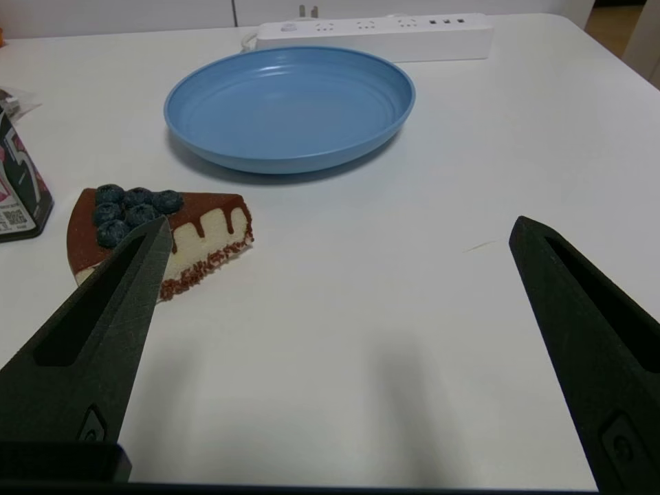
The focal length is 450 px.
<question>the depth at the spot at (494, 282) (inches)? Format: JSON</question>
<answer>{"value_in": 9.8}</answer>
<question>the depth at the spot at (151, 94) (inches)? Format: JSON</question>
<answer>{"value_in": 17.0}</answer>
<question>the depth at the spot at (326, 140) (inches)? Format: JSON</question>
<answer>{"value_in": 13.7}</answer>
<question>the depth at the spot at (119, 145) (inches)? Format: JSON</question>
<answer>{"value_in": 14.2}</answer>
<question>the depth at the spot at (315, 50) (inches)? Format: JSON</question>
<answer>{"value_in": 16.6}</answer>
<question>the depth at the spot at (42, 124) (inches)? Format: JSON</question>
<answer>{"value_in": 15.3}</answer>
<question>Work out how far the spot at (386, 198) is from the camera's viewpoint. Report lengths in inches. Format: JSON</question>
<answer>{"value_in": 12.0}</answer>
